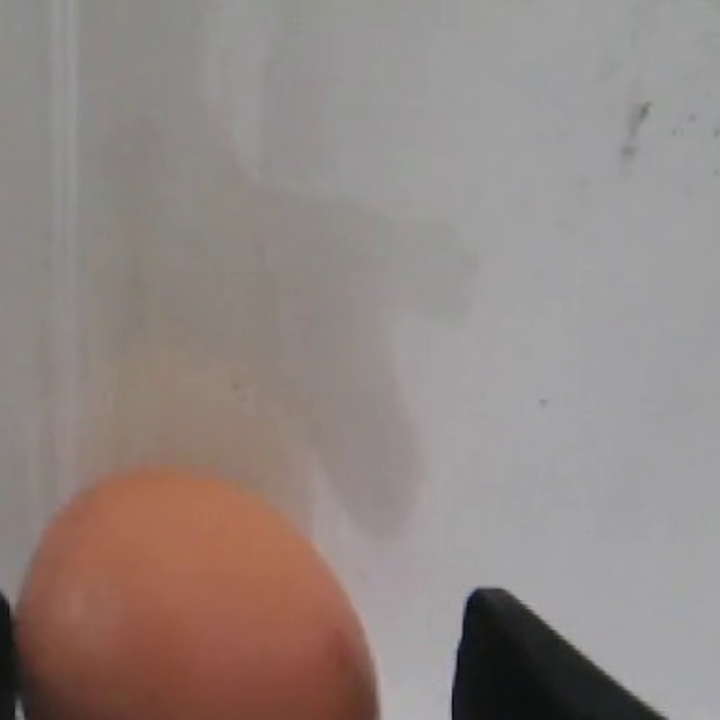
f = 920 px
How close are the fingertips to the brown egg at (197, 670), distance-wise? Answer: roughly 18 mm
